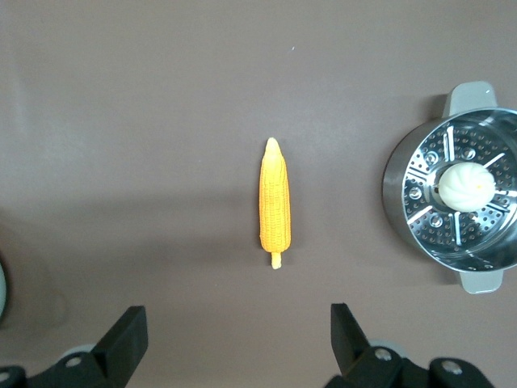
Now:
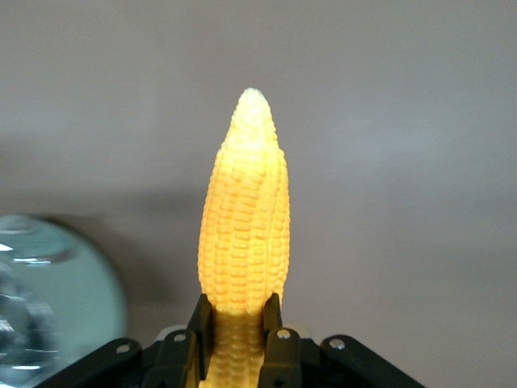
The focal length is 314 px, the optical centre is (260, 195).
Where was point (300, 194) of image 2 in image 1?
[132, 183]
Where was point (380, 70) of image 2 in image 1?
[181, 89]
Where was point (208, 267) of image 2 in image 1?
moved
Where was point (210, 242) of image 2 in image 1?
moved
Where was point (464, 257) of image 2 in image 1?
[255, 224]
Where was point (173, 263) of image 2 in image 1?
[43, 240]
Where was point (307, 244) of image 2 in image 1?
[140, 220]
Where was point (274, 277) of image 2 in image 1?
moved
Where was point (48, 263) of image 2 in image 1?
out of view
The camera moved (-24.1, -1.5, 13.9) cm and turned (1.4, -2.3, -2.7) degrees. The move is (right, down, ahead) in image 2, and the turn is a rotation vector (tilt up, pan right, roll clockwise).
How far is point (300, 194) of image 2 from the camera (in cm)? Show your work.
Match in image 1: (132, 183)
Lens distortion: small
With the camera's turn undone = (132, 183) rotated by (-1.4, 2.3, 2.7) degrees = (147, 185)
Shift in x = 147 - 300 = -153 px
Pixels from centre = 147 - 260 = -113 px
Depth = (focal length * move right - pixels from centre * move ahead) / shift = (314 * (-24.1) - (-113) * 13.9) / (-153) = (-7567.4 - (-1570.7)) / (-153) = -5996.7 / (-153) = 39.2 cm
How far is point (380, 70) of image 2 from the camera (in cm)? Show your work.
Match in image 1: (181, 89)
Lens distortion: small
With the camera's turn undone = (181, 89) rotated by (-1.4, 2.3, 2.7) degrees = (200, 95)
Shift in x = 200 - 380 = -180 px
Pixels from centre = 200 - 260 = -60 px
Depth = (focal length * move right - pixels from centre * move ahead) / shift = (314 * (-24.1) - (-60) * 13.9) / (-180) = (-7567.4 - (-834)) / (-180) = -6733.4 / (-180) = 37.4 cm
